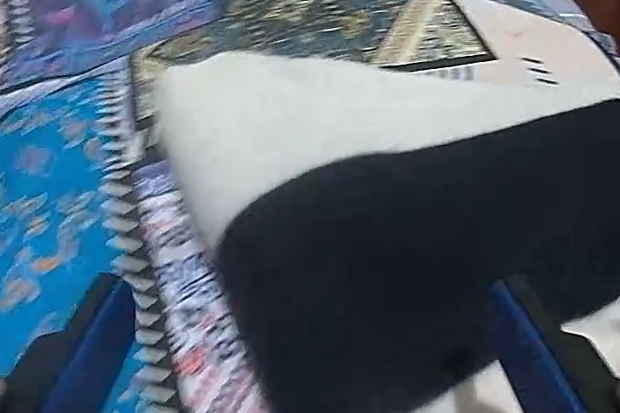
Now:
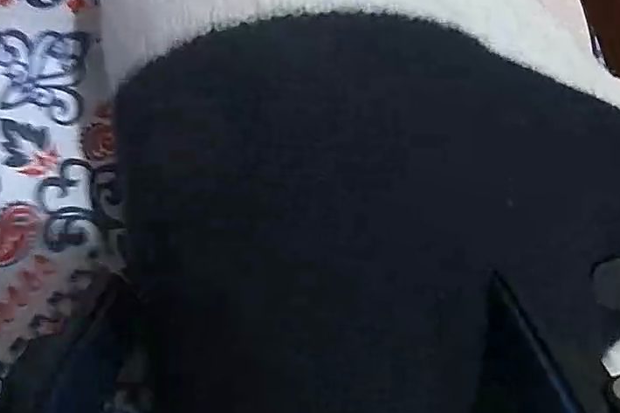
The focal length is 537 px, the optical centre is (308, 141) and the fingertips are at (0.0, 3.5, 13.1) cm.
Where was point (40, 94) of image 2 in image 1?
[197, 289]
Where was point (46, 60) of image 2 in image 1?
[193, 271]
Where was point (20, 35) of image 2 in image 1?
[174, 264]
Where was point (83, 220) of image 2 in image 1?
[235, 343]
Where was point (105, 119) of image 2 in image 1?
[226, 288]
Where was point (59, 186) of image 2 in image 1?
[218, 330]
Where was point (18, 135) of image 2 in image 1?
[190, 313]
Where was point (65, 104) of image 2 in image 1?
[210, 289]
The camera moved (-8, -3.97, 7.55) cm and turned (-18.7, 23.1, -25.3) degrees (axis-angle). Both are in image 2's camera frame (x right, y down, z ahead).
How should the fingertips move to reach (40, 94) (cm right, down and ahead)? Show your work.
In image 1: (197, 289)
Lens distortion: too large to triangulate
Estimated depth: about 12.3 cm
Right of the camera: about -6.8 cm
Down from the camera: about -1.2 cm
Offset = (right, down, depth) - fingertips = (-6.8, -1.2, 12.3) - (0.0, 3.5, 13.1) = (-6.8, -4.7, -0.8) cm
If I closed now, would that point be between the fingertips? no
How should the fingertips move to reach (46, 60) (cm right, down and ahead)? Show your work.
In image 1: (193, 271)
Lens distortion: too large to triangulate
Estimated depth: about 12.6 cm
Right of the camera: about -6.8 cm
Down from the camera: about -2.1 cm
Offset = (right, down, depth) - fingertips = (-6.8, -2.1, 12.6) - (0.0, 3.5, 13.1) = (-6.8, -5.6, -0.5) cm
If I closed now, would that point be between the fingertips? no
